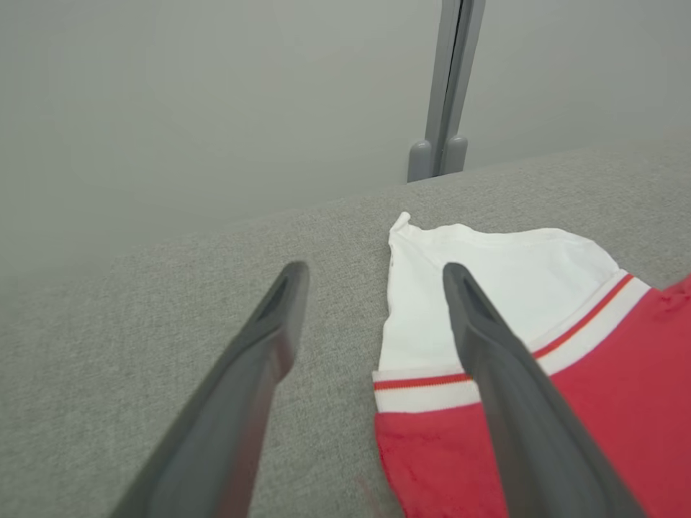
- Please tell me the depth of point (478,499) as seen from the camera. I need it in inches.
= 5.2
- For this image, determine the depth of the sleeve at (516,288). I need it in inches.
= 8.0
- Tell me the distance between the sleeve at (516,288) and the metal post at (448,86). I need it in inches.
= 16.7
